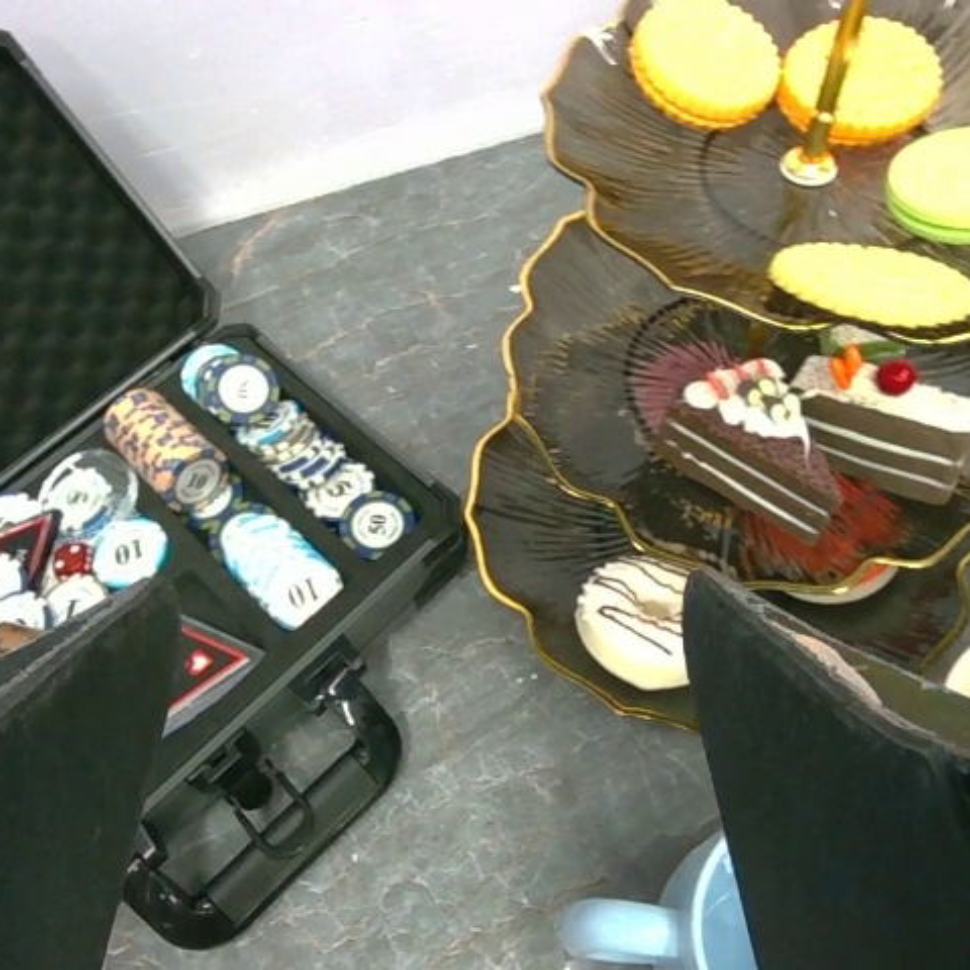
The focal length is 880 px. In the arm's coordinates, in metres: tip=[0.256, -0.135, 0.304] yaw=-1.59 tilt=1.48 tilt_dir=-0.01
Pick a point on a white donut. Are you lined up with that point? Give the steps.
White donut: at (635, 587)
Where the gripper would land, going straight down: (531, 891)
Gap right in the image ≈ 0.061 m
Gap up in the image ≈ 0.124 m
Image right, in the arm's axes = (cos(yaw), sin(yaw)) = (cos(-1.59), sin(-1.59)) = (-0.019, -1.000)
Image up, in the arm's axes = (-sin(yaw), cos(yaw)) = (1.000, -0.019)
Move = gap right × image right + gap up × image up = 0.061 × (-0.019, -1.000) + 0.124 × (1.000, -0.019) = (0.123, -0.063) m
Target = tip + move = (0.256, -0.135) + (0.123, -0.063) = (0.379, -0.198) m
Length of the move = √(0.123² + (-0.063)²) = 0.138 m
Lined up (within 0.02 m)? 0.138 ≥ 0.02, so no
